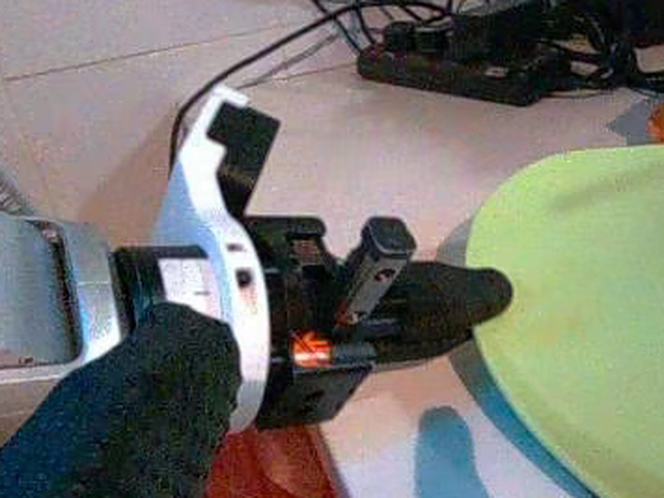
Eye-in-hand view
Q1. Depth of point (49, 73) from the viewer? Give it in centimetres.
A1. Close to 77.9 cm.

Q2. please estimate depth for point (480, 336)
Give it in centimetres.
A2. Close to 27.2 cm.

Q3. Depth of point (366, 232) from the viewer? Give it in centimetres.
A3. About 21.5 cm from the camera.

Q4. I want to know how far point (148, 131) is from the camera. Give it in centimetres.
A4. Roughly 81.5 cm.

